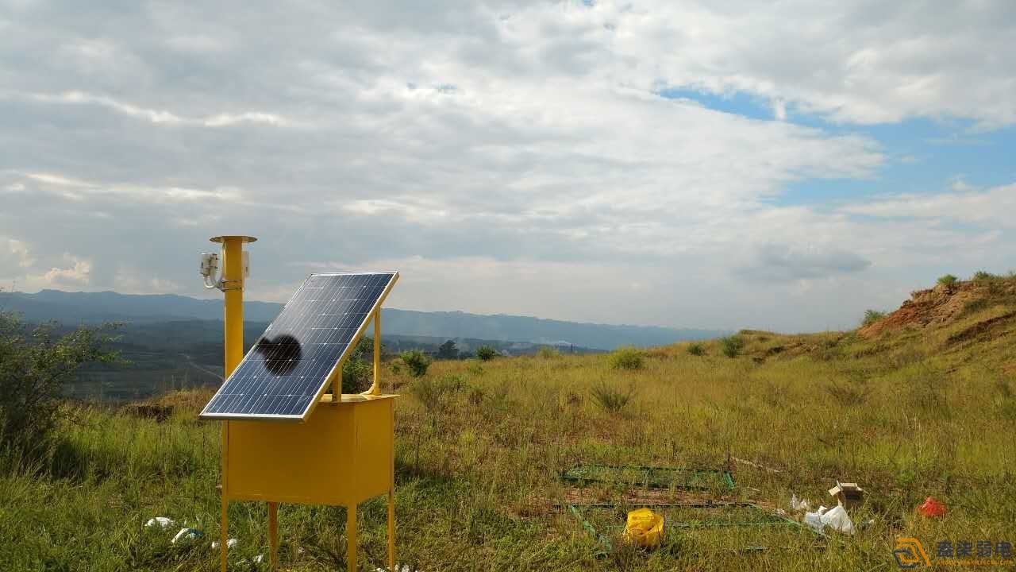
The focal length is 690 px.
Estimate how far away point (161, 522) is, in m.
5.461
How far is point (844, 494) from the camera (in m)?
6.707
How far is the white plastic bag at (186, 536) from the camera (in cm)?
529.7
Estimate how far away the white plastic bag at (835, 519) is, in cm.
594.5
